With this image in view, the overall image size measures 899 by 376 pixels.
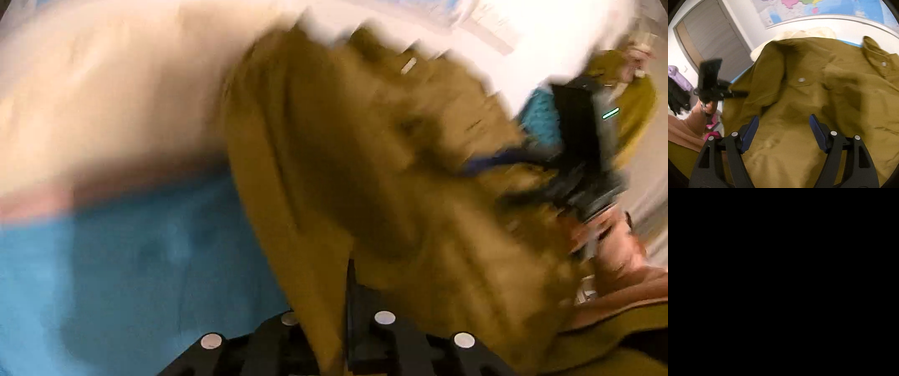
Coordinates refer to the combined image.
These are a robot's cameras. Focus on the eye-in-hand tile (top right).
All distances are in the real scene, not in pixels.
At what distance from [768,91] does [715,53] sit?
1.391 m

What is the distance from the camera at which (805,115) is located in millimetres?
171

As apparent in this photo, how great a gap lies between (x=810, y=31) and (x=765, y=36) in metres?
0.588

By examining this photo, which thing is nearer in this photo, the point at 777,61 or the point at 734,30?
the point at 777,61

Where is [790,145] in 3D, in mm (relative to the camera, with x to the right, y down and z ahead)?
(13, 94, 145)

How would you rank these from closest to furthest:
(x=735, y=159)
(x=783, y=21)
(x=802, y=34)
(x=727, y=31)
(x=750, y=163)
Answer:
(x=735, y=159), (x=750, y=163), (x=802, y=34), (x=783, y=21), (x=727, y=31)

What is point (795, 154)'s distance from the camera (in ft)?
0.427

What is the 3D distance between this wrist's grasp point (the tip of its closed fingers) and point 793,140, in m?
0.057

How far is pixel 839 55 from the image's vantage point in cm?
17.3

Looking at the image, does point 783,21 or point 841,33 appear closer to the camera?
point 841,33

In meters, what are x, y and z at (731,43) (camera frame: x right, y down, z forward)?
(-0.782, -0.781, 1.035)

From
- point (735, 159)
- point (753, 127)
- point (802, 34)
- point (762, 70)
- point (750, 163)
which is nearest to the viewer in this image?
point (735, 159)

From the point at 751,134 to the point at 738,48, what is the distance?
1457mm

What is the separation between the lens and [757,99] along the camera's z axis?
20.6 centimetres

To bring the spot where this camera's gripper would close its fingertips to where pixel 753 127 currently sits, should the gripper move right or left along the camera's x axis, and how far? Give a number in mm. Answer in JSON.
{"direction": "left", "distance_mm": 34}

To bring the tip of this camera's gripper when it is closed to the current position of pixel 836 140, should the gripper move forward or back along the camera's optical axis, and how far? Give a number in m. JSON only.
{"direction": "back", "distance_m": 0.070}

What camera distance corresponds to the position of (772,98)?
0.211 metres

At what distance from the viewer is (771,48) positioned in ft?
0.630

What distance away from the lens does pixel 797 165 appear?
0.114 metres

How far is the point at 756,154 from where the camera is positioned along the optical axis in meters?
0.148

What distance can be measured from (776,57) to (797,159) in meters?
0.218

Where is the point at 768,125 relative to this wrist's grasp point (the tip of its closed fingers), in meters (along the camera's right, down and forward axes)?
(-0.034, 0.034, 0.061)

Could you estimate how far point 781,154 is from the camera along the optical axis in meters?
0.137

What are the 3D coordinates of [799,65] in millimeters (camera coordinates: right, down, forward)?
(40, -71, 208)

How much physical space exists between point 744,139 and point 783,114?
12.9 centimetres

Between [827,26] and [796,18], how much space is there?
6.45 inches
